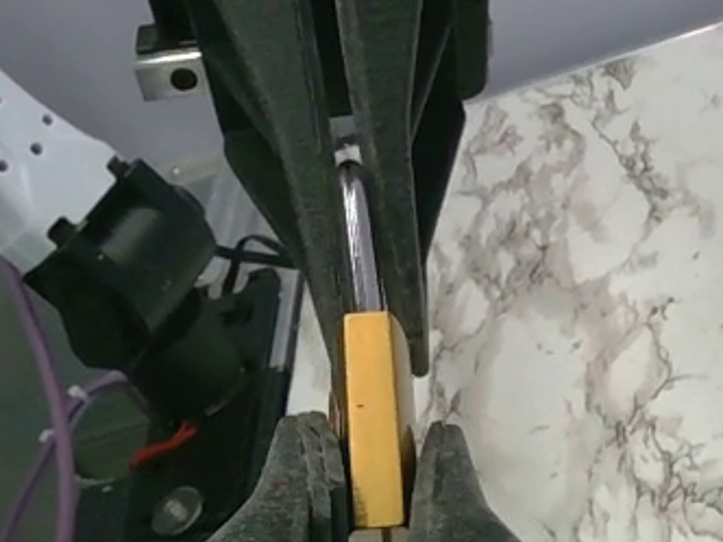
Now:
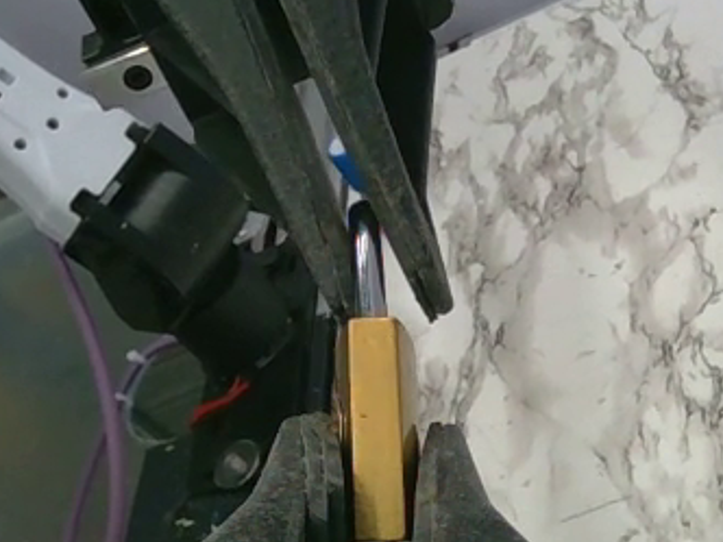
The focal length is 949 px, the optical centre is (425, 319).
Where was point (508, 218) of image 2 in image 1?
[469, 289]
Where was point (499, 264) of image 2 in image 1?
[458, 333]
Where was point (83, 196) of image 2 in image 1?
[62, 224]
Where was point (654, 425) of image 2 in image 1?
[604, 504]
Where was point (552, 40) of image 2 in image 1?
[522, 121]
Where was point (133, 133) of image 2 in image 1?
[114, 167]
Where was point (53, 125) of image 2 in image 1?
[36, 150]
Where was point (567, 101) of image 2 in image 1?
[534, 181]
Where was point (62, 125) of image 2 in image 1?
[45, 151]
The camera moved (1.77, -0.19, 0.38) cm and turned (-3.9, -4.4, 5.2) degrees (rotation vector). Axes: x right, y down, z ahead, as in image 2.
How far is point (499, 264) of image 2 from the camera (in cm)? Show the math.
Same point in image 1: (458, 333)
Lens distortion: small
Without the rotation = (458, 333) rotated by (3.9, 4.4, -5.2) degrees = (530, 262)
Parallax in x = 530 − 499 = 31 px
Pixels from centre = 530 − 425 = 105 px
Depth = (focal length × move right − pixels from centre × move ahead) / parallax = (949 × 1.77 − 105 × 0.38) / 31 = (1679.73 − 39.9) / 31 = 1639.83 / 31 = 52.9 cm
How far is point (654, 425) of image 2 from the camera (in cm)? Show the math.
Same point in image 1: (604, 504)
Lens distortion: small
Without the rotation = (604, 504) rotated by (3.9, 4.4, -5.2) degrees = (692, 420)
Parallax in x = 692 − 654 = 38 px
Pixels from centre = 692 − 425 = 267 px
Depth = (focal length × move right − pixels from centre × move ahead) / parallax = (949 × 1.77 − 267 × 0.38) / 38 = (1679.73 − 101.46) / 38 = 1578.27 / 38 = 41.5 cm
